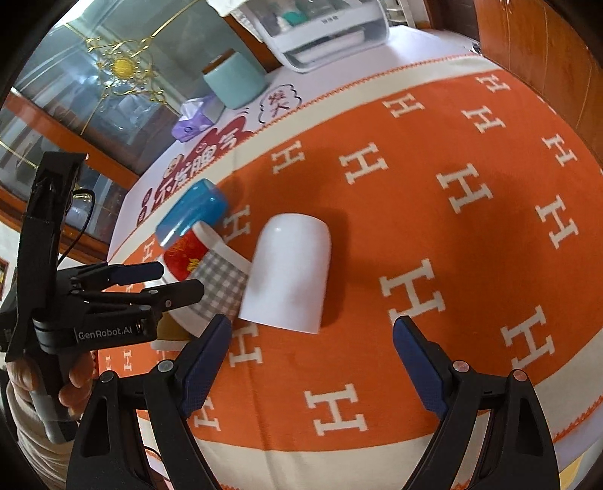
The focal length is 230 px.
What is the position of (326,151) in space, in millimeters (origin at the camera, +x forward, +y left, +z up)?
(266, -18, 134)

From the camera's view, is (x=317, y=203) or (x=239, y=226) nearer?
(x=317, y=203)

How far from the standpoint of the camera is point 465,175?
7.10 inches

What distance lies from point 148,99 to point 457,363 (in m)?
0.86

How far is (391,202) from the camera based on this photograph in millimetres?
208

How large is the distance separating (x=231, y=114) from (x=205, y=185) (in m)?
0.31

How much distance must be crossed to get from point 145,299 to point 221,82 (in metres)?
0.49

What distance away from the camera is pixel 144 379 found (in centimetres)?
6.0

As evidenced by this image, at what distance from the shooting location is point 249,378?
0.690ft

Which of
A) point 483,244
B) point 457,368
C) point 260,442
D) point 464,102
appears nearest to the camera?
point 457,368

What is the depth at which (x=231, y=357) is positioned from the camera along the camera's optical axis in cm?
22.8

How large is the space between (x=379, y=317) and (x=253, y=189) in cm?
23.0

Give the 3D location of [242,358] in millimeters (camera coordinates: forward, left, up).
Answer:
(222, 74, -105)

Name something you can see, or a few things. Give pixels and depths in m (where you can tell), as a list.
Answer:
- checked cup (221, 280): 0.200 m
- purple tissue pack (194, 122): 0.452 m
- teal canister (233, 81): 0.371 m
- white cup (288, 273): 0.168 m
- white storage box (324, 34)

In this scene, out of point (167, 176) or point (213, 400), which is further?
point (167, 176)

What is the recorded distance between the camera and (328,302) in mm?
203

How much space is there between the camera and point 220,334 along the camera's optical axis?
0.329 ft

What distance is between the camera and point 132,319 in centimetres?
9.7
